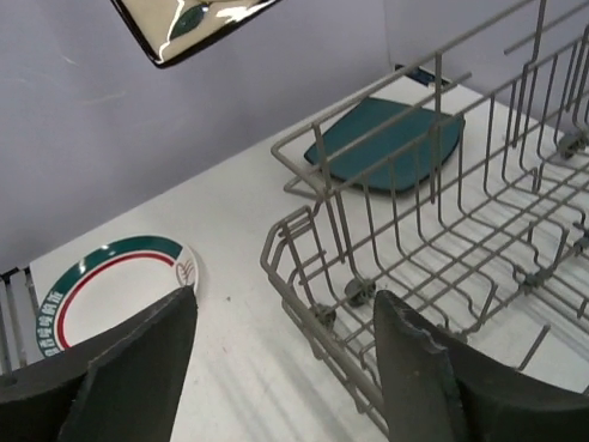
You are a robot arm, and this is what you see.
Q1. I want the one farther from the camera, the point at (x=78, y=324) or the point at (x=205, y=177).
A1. The point at (x=205, y=177).

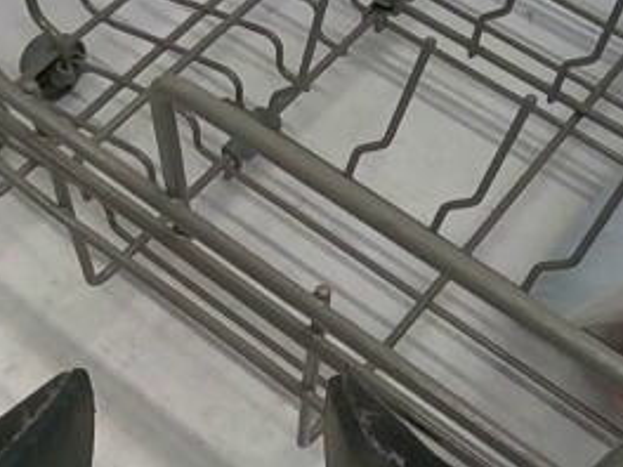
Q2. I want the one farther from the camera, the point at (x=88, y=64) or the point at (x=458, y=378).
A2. The point at (x=88, y=64).

